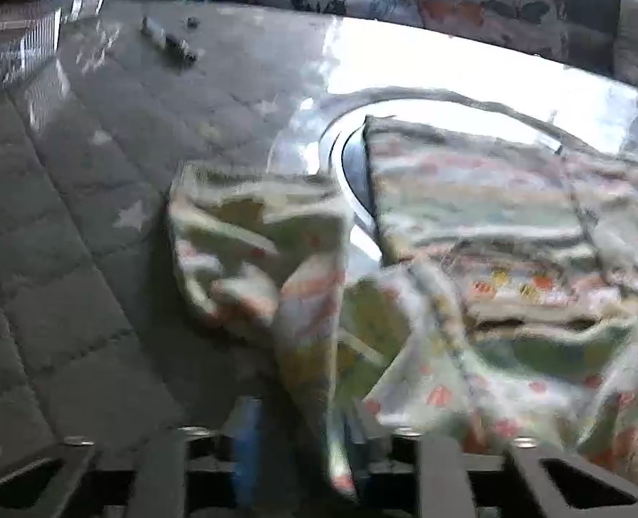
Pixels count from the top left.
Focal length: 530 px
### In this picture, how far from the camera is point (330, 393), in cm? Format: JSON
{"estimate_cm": 18.6}

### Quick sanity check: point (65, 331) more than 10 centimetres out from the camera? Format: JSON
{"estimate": true}

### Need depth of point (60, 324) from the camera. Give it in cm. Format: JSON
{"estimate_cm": 22.8}

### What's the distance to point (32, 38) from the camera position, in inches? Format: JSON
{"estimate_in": 17.0}

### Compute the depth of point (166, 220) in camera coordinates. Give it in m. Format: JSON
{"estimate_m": 0.279}

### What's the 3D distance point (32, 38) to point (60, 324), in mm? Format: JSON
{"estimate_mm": 358}

